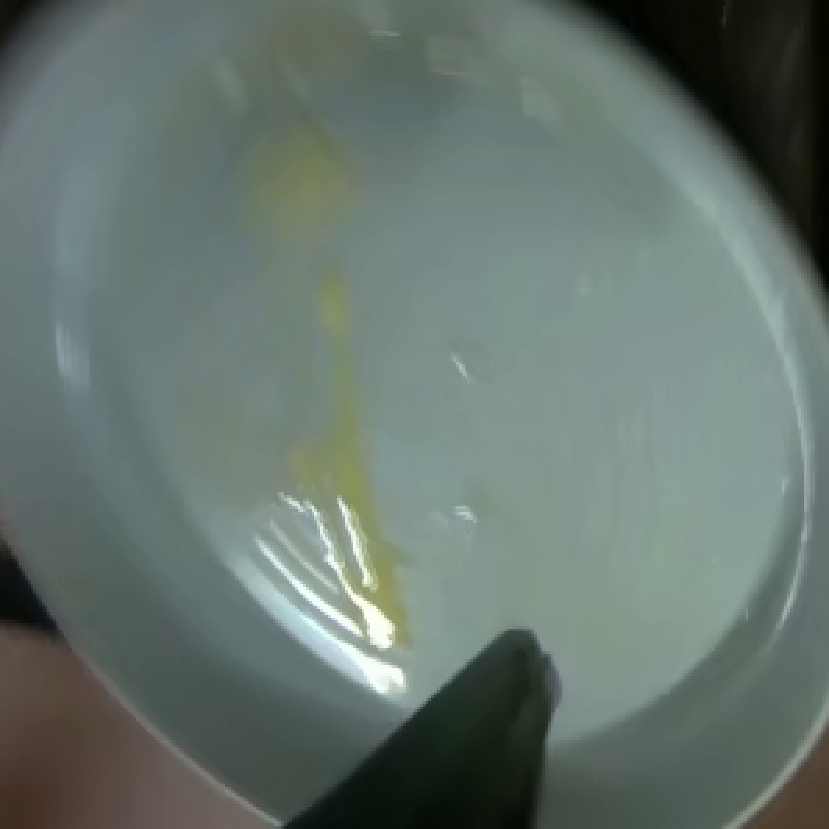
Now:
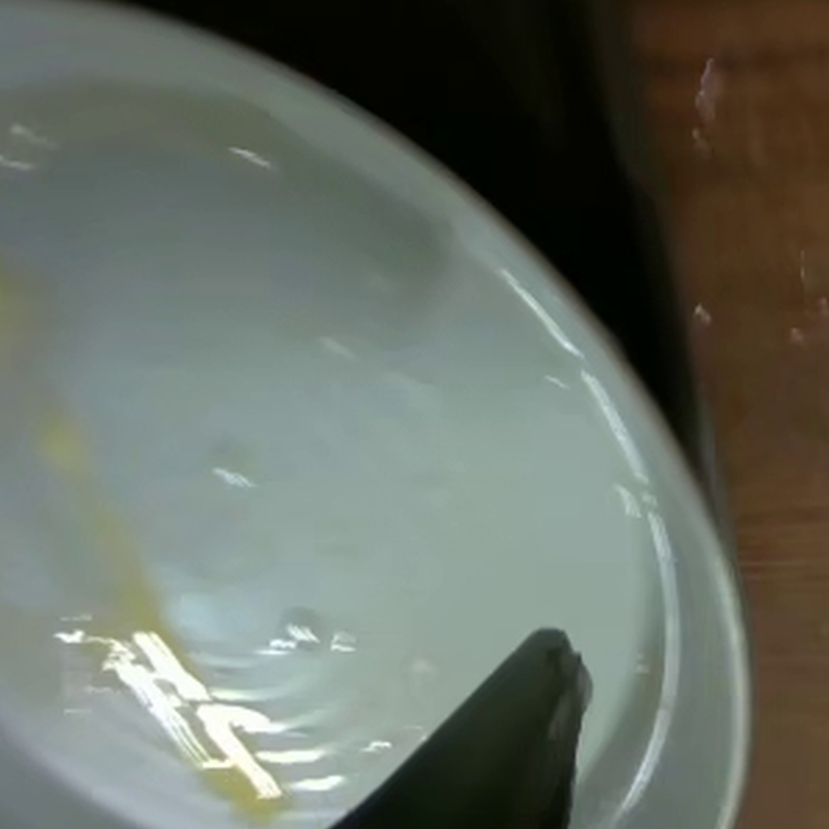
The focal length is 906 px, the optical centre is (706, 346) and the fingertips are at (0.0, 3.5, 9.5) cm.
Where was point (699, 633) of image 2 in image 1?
[825, 581]
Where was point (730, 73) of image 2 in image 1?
out of view
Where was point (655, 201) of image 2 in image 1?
out of view
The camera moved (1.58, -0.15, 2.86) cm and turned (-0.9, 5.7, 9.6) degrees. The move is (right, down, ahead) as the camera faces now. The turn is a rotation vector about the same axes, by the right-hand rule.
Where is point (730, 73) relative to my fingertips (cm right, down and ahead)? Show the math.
Match in image 1: out of view, so can't triangulate
Depth ≈ 11.9 cm
Right of the camera = (x − centre x) × depth ÷ focal length = (730 − 706) × 11.9 ÷ 906 = 0.3 cm
Down from the camera = (y − centre y) × depth ÷ focal length = (73 − 346) × 11.9 ÷ 906 = -3.6 cm
From the fingertips = (right, down, depth) − fingertips = (0.3, -3.6, 11.9) − (0.0, 3.5, 9.5) = (0.3, -7.1, 2.4) cm
Between the fingers? no
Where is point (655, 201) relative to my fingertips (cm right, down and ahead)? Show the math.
Match in image 1: out of view, so can't triangulate
Depth ≈ 12.7 cm
Right of the camera = (x − centre x) × depth ÷ focal length = (655 − 706) × 12.7 ÷ 906 = -0.7 cm
Down from the camera = (y − centre y) × depth ÷ focal length = (201 − 346) × 12.7 ÷ 906 = -2.0 cm
From the fingertips = (right, down, depth) − fingertips = (-0.7, -2.0, 12.7) − (0.0, 3.5, 9.5) = (-0.7, -5.5, 3.2) cm
Between the fingers? no
